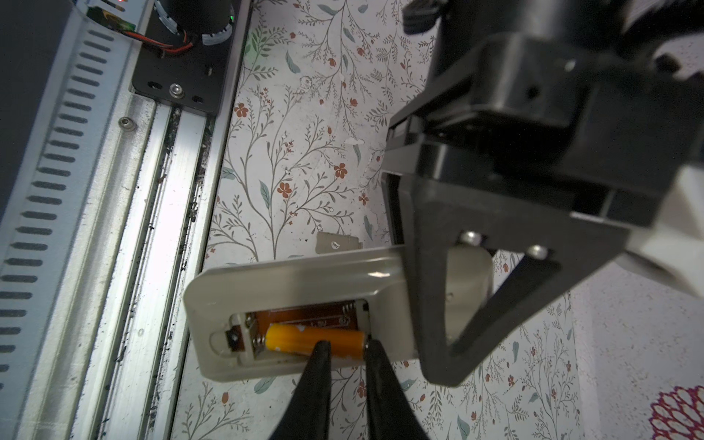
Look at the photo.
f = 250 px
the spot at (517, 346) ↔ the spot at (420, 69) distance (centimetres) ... 48.2
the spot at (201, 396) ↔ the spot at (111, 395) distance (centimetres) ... 6.3
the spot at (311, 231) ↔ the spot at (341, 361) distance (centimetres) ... 19.7
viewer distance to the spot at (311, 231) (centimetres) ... 28.6
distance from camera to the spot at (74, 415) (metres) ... 0.180
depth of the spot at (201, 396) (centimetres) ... 21.6
